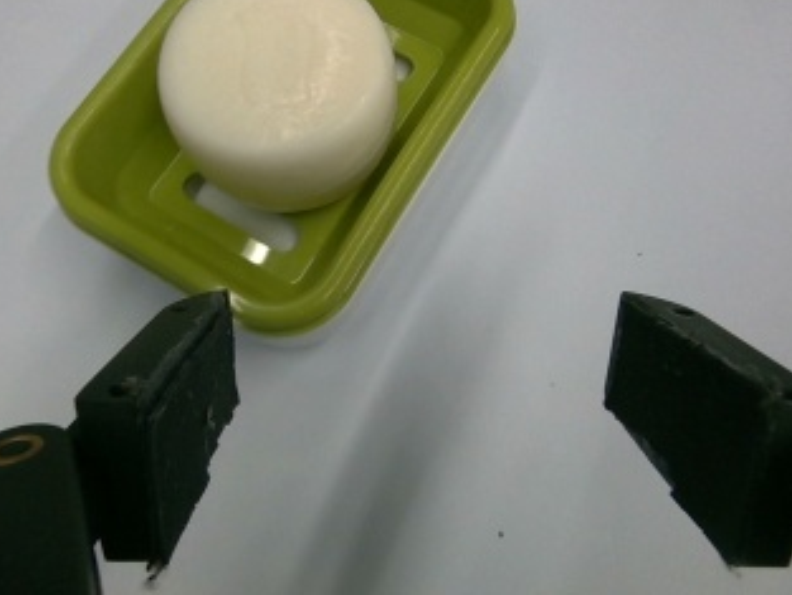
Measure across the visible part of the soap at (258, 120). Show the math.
Actual span ≈ 6.1 cm
Edges: (165, 120), (393, 120)
Span in pixels = 393 - 165 = 228 px
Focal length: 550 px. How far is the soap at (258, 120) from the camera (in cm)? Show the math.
Depth = focal length * actual span / span in pixels = 550 * 6.1 / 228 = 14.7 cm
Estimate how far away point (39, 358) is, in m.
0.170
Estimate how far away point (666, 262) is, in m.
0.177
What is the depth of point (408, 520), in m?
0.158
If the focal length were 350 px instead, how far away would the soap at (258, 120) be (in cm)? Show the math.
Depth = focal length * actual span / span in pixels = 350 * 6.1 / 228 = 9.4 cm
